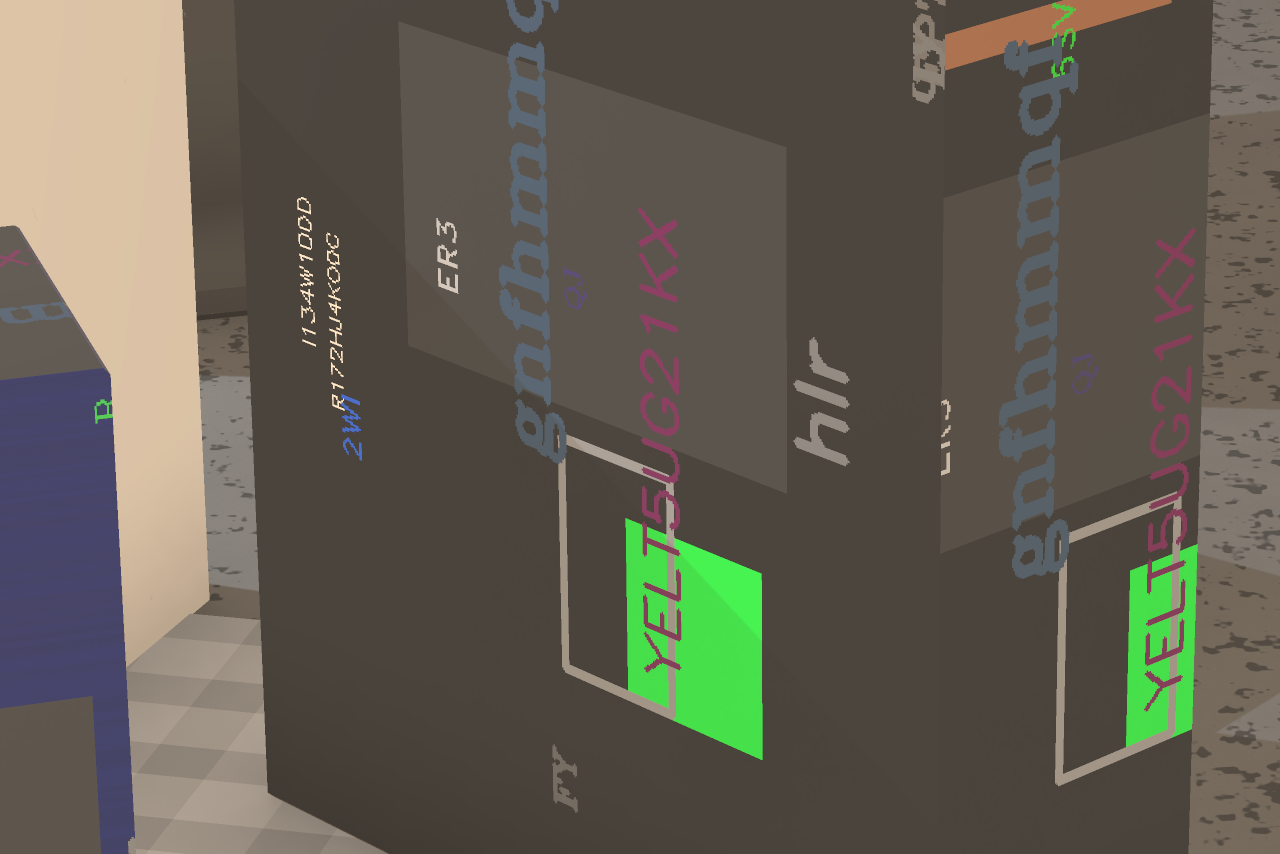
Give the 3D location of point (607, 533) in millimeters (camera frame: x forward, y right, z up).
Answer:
(873, -5, -18)

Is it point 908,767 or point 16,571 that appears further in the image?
point 908,767

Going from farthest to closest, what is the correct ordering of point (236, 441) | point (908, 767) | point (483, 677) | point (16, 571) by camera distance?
point (236, 441), point (483, 677), point (908, 767), point (16, 571)

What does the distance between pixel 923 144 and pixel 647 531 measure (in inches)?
4.13

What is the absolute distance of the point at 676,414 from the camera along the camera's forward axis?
33.51 inches

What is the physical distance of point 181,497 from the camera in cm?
104.1

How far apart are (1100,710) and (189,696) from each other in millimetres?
232

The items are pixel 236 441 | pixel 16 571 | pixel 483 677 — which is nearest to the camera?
pixel 16 571

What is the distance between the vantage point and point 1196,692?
1.01 metres

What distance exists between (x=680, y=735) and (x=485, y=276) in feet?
0.28

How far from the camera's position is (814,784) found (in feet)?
2.79

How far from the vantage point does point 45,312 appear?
72.7 cm

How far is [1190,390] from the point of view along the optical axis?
0.84 m

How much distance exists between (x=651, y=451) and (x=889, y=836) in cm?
7.6

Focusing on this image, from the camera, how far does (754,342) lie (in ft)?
2.73

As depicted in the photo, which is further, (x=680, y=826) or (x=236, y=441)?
(x=236, y=441)

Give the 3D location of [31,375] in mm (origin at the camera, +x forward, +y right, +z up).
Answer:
(704, -83, 7)

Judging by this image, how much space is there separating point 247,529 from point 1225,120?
0.36 meters

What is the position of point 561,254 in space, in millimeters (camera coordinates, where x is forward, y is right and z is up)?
(863, -13, 29)

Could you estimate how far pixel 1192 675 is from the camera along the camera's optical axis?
0.86 metres

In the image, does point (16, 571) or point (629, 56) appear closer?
point (16, 571)

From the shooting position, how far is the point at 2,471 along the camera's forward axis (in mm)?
706

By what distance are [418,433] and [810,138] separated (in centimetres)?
12.5
